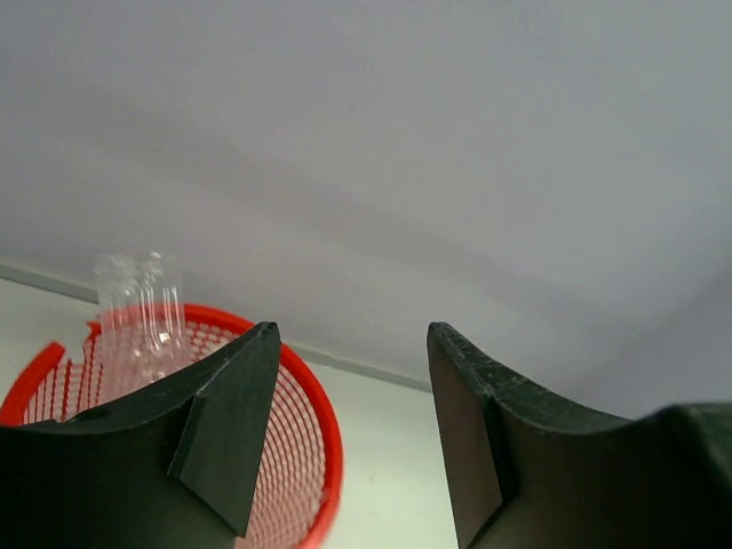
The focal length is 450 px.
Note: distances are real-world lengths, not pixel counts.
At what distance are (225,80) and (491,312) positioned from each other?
0.578 meters

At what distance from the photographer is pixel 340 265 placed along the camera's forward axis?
70.8cm

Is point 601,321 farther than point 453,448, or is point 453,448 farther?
point 601,321

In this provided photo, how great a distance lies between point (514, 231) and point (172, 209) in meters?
0.511

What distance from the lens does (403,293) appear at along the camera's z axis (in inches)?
30.12

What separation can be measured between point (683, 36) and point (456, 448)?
66.4cm

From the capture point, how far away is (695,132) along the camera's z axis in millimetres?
635

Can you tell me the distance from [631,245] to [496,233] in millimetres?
258

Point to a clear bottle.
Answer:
(142,307)

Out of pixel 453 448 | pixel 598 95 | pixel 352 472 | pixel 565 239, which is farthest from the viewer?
pixel 565 239

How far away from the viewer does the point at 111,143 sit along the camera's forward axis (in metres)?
0.539

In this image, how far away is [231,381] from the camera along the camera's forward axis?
0.325 ft

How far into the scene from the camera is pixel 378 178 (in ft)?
2.038

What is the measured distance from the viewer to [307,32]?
0.492 meters

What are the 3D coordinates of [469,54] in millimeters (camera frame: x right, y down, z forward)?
(119, -269, 527)

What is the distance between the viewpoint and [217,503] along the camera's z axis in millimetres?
90

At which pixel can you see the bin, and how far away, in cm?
(326, 447), 40.7 cm

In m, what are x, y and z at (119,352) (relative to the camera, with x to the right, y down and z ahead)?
(-0.200, 0.058, 0.356)

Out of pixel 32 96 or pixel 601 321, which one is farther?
pixel 601 321
